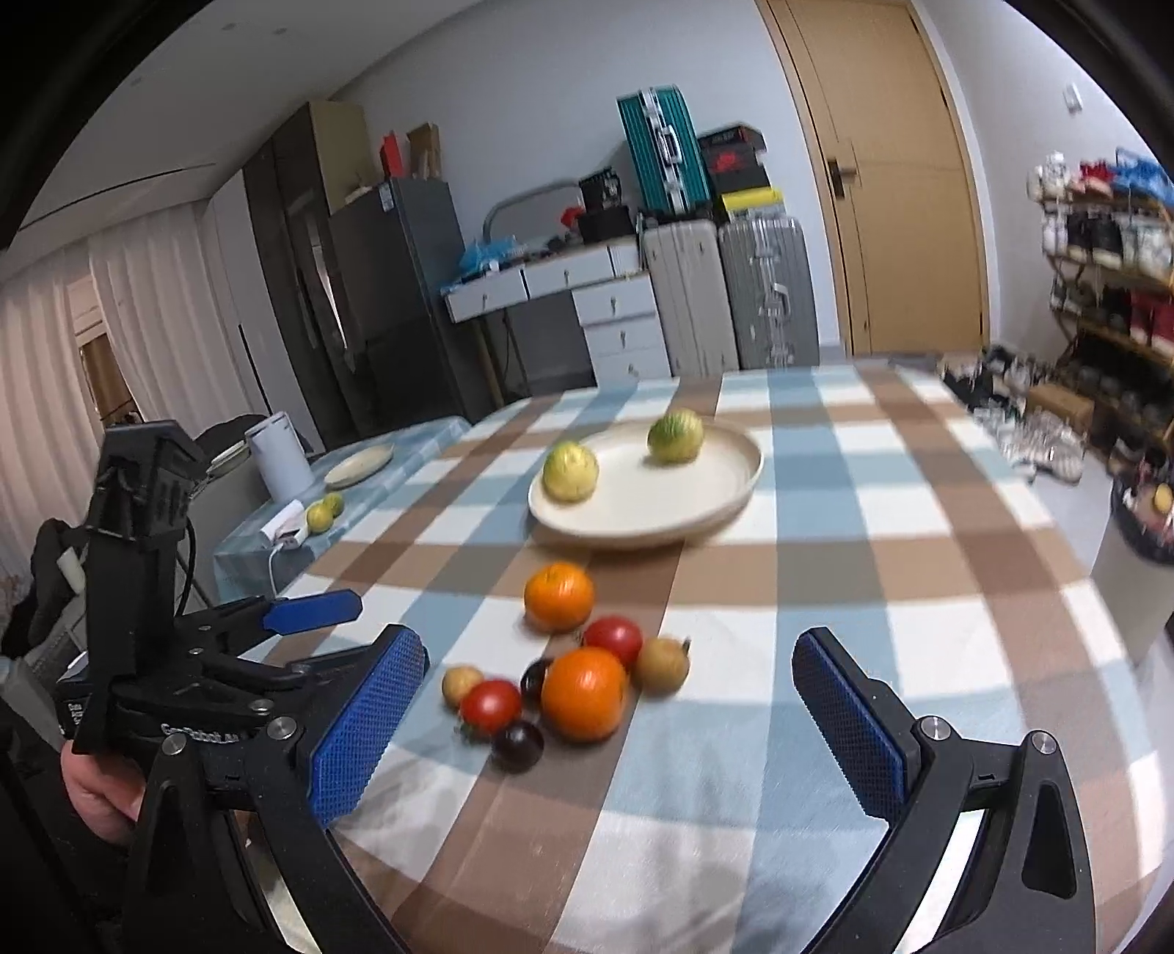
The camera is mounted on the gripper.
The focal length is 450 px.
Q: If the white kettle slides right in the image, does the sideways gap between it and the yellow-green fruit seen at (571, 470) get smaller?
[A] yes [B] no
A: [A]
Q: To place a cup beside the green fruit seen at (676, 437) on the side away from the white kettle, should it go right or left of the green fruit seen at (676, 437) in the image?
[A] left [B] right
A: [B]
